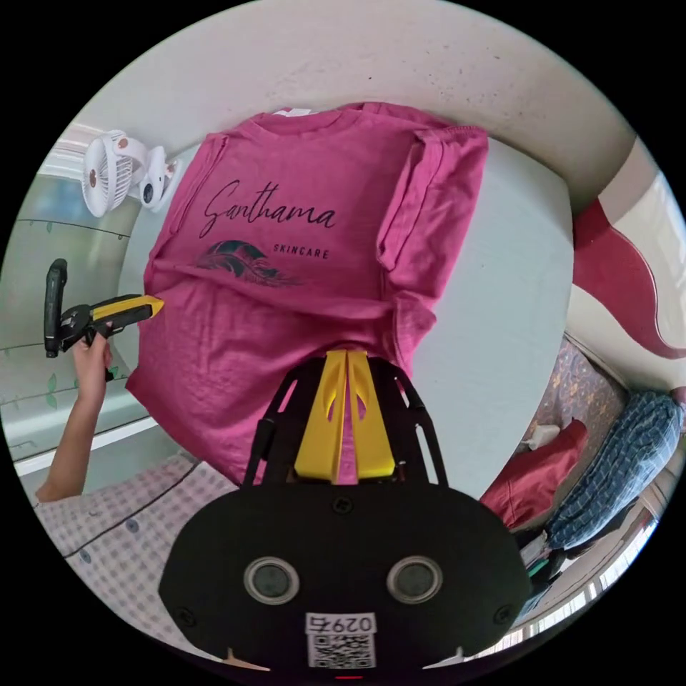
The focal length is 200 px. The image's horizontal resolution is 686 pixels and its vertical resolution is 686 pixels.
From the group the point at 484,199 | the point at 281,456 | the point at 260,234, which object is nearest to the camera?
the point at 281,456

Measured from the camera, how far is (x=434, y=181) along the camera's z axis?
0.172 m

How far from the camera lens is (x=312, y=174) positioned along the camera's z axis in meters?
0.204

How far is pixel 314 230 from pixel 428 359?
0.200 m

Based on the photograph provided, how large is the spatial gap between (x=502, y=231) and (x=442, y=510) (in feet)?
0.896

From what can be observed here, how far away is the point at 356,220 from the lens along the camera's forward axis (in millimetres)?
201

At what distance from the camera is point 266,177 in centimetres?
22.0

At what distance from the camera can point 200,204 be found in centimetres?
25.6

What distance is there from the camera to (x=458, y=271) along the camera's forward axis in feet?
0.612

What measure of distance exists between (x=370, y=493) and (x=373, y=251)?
213 mm

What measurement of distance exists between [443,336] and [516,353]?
9.6cm

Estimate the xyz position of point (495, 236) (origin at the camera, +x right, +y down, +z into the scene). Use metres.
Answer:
(0.175, -0.129, 0.170)

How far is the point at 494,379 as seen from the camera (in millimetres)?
185

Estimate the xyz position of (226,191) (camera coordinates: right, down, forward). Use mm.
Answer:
(-204, -266, 239)

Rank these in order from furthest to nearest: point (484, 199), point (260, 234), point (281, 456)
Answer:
1. point (260, 234)
2. point (484, 199)
3. point (281, 456)

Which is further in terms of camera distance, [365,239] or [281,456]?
[365,239]

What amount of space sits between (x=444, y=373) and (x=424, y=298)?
8.2 cm

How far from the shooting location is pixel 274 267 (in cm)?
23.3

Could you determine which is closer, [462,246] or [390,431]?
[390,431]

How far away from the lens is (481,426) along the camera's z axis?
19.2 cm

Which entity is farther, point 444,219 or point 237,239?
point 237,239

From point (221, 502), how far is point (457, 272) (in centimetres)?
25.0

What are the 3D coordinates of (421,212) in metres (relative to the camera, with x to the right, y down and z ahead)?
(0.085, -0.151, 0.183)
